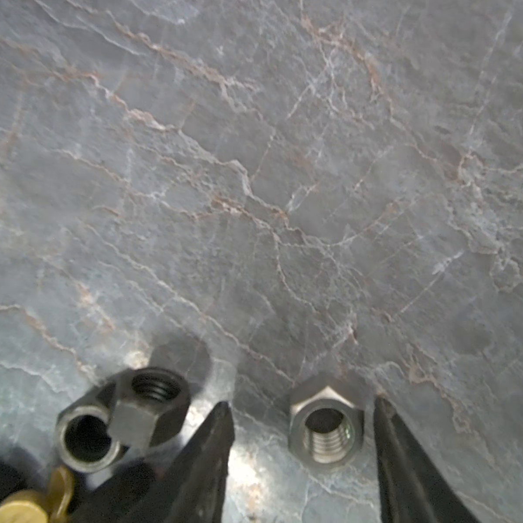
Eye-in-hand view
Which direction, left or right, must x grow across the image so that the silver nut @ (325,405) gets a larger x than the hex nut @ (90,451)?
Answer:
right
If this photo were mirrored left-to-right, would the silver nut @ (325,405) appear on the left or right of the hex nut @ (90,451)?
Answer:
left
